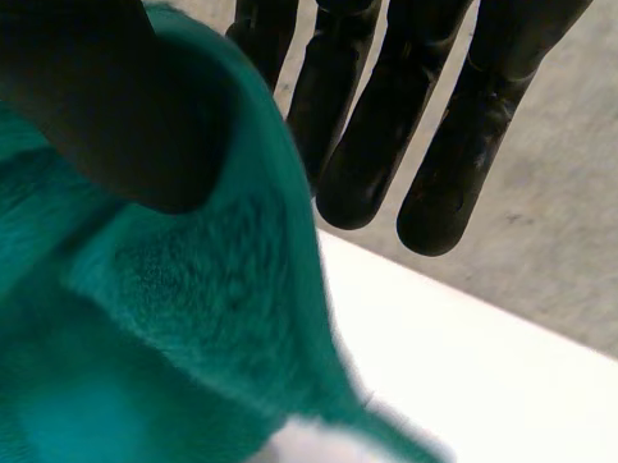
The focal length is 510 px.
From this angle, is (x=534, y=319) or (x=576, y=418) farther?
(x=534, y=319)

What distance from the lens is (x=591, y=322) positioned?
610 millimetres

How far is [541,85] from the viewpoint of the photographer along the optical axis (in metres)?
0.560

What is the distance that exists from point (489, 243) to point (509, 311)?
0.293ft

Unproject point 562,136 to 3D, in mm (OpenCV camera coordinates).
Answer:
(275, -104, 567)

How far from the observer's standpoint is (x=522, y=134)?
1.894ft

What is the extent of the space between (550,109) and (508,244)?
0.158m

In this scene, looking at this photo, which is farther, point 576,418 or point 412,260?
point 412,260

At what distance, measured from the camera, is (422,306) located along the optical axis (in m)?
0.577

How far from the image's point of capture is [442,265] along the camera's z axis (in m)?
0.638

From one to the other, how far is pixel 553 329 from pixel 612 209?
0.509 feet

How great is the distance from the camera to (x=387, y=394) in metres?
0.419

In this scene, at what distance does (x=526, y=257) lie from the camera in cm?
61.0

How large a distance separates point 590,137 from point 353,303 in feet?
1.020

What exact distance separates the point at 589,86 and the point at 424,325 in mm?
305

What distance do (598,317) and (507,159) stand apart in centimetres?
21.6

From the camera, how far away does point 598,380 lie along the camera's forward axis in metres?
0.526

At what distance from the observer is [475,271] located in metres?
0.630

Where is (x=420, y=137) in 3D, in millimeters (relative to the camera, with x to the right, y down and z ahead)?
(130, -110, 605)

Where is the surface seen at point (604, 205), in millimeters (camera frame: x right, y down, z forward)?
(324, -29, 574)
